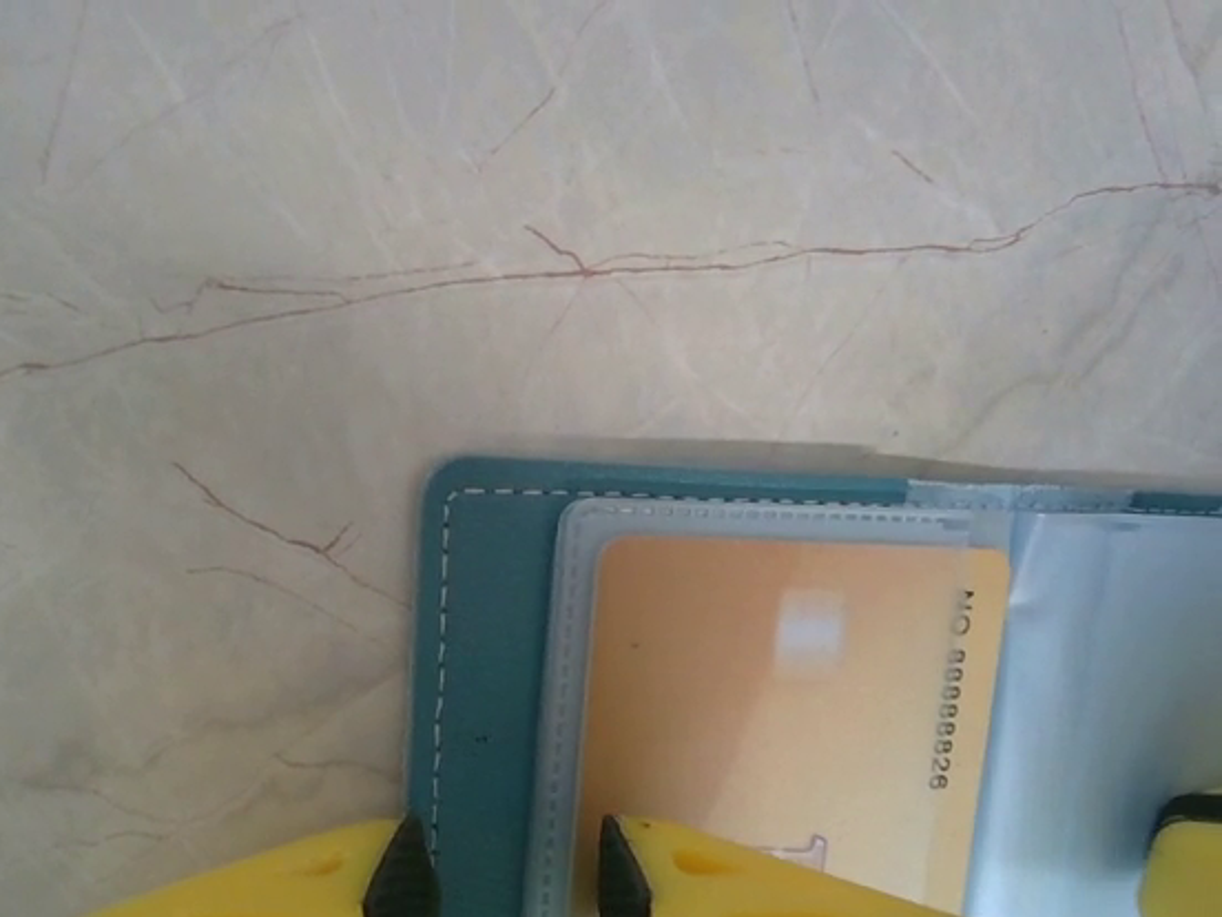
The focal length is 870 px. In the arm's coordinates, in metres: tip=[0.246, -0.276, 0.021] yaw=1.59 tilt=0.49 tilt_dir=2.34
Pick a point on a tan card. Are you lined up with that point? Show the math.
Tan card: at (780, 709)
Where the gripper would land: (497, 850)
Error right in the image ≈ 0.032 m
Error up in the image ≈ 0.013 m
Image right, in the arm's axes = (cos(yaw), sin(yaw)) = (cos(1.59), sin(1.59)) = (-0.019, 1.000)
Image up, in the arm's axes = (-sin(yaw), cos(yaw)) = (-1.000, -0.019)
Move = error right × image right + error up × image up = 0.032 × (-0.019, 1.000) + 0.013 × (-1.000, -0.019) = (-0.014, 0.032) m
New position = tip + move = (0.246, -0.276) + (-0.014, 0.032) = (0.232, -0.244) m
Distance to move = √((-0.014)² + 0.032²) = 0.035 m
Lined up (within 0.02 m)? 0.035 ≥ 0.02, so no
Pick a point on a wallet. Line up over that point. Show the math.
Wallet: at (481, 665)
Where the gripper would land: (497, 850)
Error right in the image ≈ -0.002 m
Error up in the image ≈ 0.021 m
Image right, in the arm's axes = (cos(yaw), sin(yaw)) = (cos(1.59), sin(1.59)) = (-0.019, 1.000)
Image up, in the arm's axes = (-sin(yaw), cos(yaw)) = (-1.000, -0.019)
Move = error right × image right + error up × image up = -0.002 × (-0.019, 1.000) + 0.021 × (-1.000, -0.019) = (-0.021, -0.002) m
New position = tip + move = (0.246, -0.276) + (-0.021, -0.002) = (0.225, -0.278) m
Distance to move = √((-0.021)² + (-0.002)²) = 0.021 m
Already lined up (within 0.02 m)? 0.021 ≥ 0.02, so no
